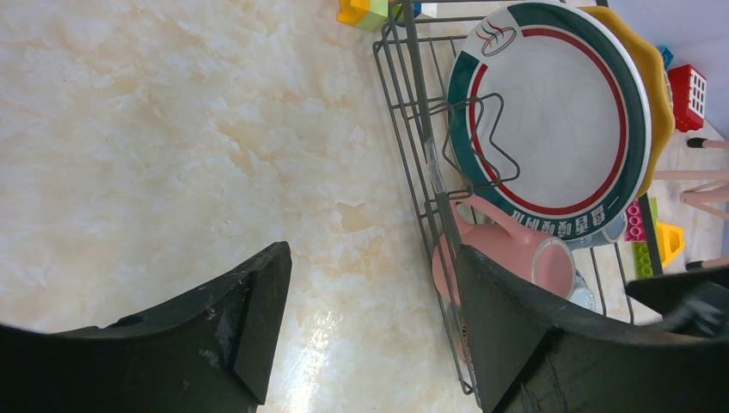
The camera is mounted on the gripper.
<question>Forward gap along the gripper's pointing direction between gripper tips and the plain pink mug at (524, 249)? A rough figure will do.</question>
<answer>Around 0.08 m forward.</answer>
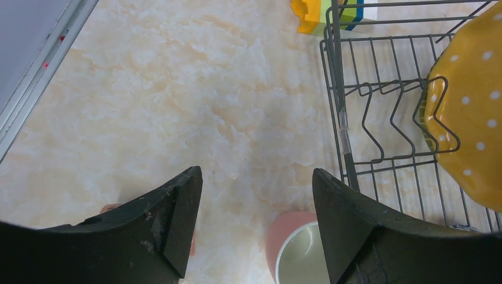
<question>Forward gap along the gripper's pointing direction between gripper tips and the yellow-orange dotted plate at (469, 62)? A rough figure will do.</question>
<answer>Around 0.15 m forward.</answer>
